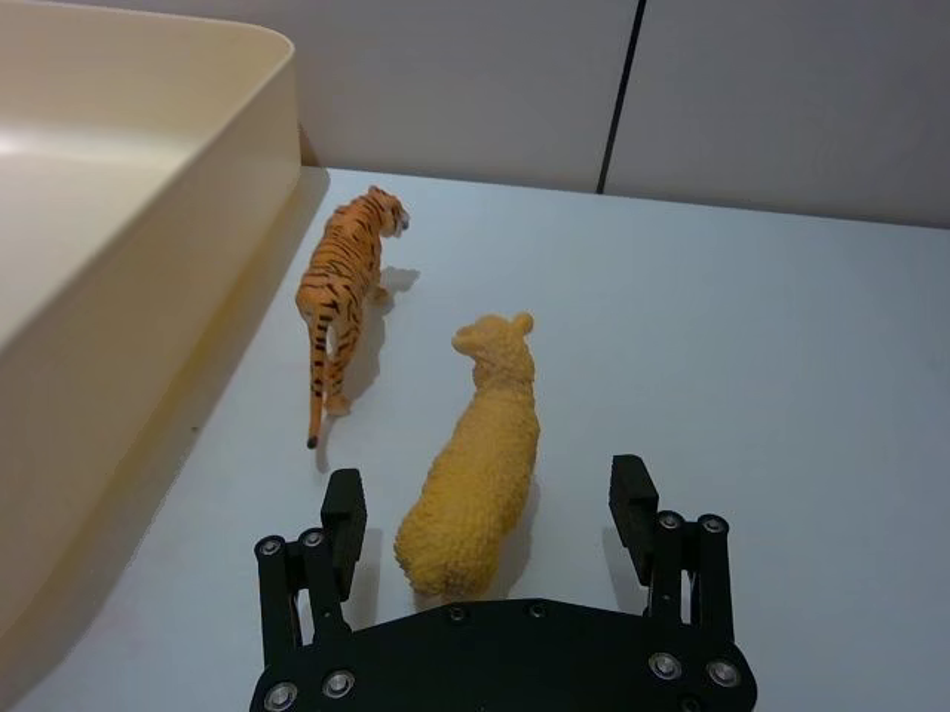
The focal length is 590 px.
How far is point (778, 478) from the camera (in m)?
0.228
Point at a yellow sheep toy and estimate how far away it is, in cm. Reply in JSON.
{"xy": [475, 460], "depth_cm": 17.2}
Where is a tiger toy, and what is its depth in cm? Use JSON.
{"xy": [345, 291], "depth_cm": 21.3}
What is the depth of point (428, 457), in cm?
22.5
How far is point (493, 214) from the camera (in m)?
0.354
